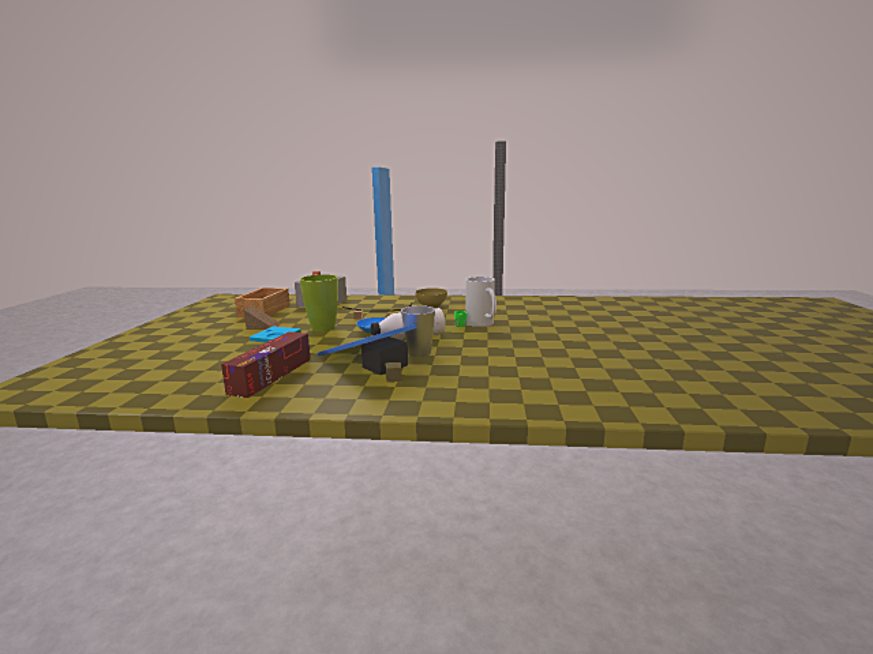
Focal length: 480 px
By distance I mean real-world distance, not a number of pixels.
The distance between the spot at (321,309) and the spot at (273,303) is 10.0 in.
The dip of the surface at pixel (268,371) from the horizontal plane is 90 deg.
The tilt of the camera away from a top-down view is 73 deg.
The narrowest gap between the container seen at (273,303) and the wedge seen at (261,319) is 2.0 in.
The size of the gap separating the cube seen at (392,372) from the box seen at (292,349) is 7.0 in.
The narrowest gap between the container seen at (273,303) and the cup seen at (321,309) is 6.4 in.
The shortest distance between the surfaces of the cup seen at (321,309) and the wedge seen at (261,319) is 3.5 in.
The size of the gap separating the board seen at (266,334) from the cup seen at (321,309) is 1.0 in.
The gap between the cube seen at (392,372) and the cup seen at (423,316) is 3.7 in.
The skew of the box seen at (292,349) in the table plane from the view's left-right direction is 72 deg.
